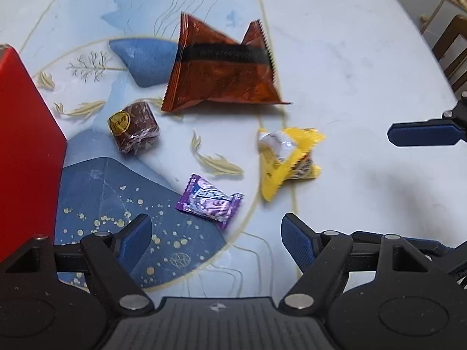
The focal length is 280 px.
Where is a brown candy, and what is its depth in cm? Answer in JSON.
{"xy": [132, 131], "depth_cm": 19.4}
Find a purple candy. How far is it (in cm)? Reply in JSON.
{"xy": [209, 201], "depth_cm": 19.3}
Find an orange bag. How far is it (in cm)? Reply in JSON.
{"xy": [222, 70], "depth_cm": 21.0}
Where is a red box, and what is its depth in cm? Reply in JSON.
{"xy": [9, 141], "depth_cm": 12.2}
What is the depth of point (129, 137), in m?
0.193
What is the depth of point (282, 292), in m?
0.178
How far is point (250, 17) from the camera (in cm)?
31.4
